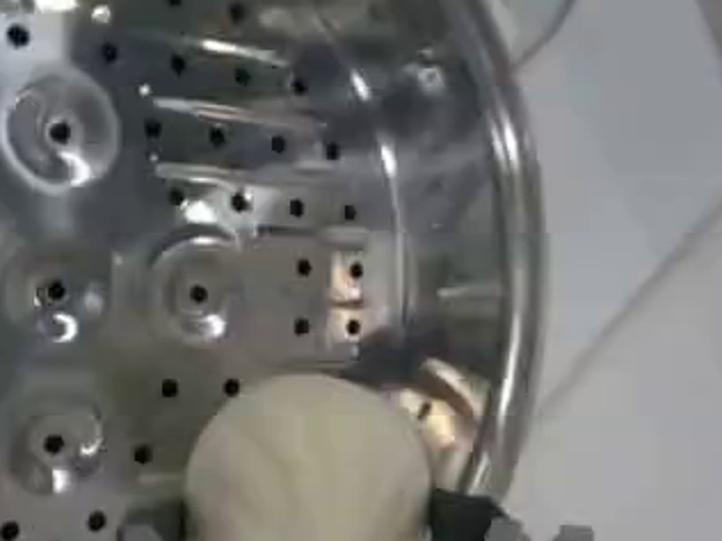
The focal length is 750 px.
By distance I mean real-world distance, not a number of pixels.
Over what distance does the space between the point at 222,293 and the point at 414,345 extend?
0.267 feet

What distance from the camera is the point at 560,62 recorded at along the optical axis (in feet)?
1.89

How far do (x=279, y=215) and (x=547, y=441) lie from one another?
0.34m

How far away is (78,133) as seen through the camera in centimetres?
24.3

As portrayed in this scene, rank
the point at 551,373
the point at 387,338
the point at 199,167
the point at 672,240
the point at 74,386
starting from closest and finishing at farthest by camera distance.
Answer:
the point at 74,386 → the point at 199,167 → the point at 387,338 → the point at 551,373 → the point at 672,240

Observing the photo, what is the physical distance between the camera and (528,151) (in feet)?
0.83

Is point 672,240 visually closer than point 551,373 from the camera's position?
No

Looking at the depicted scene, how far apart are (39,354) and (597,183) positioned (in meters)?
0.47

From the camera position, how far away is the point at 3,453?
0.747ft

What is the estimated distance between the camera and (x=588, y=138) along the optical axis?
0.59 meters

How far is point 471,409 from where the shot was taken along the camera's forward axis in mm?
263

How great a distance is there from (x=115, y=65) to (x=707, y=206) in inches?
22.34

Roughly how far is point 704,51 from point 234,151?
0.53 m

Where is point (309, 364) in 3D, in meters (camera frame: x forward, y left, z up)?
(0.289, 0.021, -0.037)

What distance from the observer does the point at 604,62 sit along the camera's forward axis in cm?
60.2

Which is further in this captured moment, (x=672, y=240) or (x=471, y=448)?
(x=672, y=240)

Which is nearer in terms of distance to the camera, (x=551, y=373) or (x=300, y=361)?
(x=300, y=361)

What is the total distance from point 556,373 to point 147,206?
0.40m

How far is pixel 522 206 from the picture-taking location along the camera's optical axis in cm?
25.6

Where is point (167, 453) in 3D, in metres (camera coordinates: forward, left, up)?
(0.256, 0.069, -0.065)

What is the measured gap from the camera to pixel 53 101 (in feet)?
0.78

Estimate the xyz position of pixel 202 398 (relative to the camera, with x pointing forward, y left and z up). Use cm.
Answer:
(26.4, 5.8, -4.6)

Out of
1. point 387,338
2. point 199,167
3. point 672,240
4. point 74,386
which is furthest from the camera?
point 672,240
